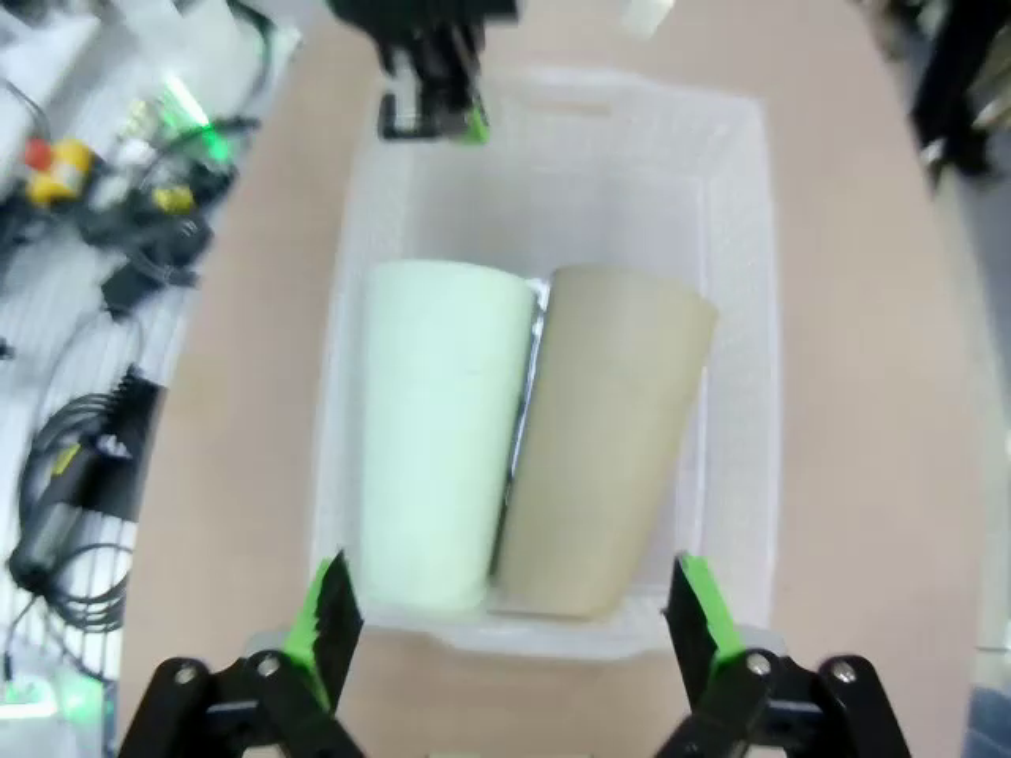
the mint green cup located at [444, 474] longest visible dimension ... 15.6 cm
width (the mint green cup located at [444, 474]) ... 7.2 cm
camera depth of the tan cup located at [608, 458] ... 23.8 cm
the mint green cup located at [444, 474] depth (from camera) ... 24.4 cm
